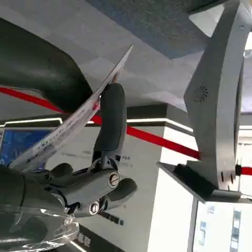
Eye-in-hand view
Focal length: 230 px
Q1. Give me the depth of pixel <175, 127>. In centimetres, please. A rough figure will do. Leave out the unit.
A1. 339

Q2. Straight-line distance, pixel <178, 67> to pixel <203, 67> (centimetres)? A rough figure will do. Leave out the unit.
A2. 90

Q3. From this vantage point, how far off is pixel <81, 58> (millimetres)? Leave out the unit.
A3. 2212

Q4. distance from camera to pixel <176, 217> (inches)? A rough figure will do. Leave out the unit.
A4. 133

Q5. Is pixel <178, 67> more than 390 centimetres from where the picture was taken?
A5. no

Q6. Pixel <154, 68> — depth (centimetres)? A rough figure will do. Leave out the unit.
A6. 223

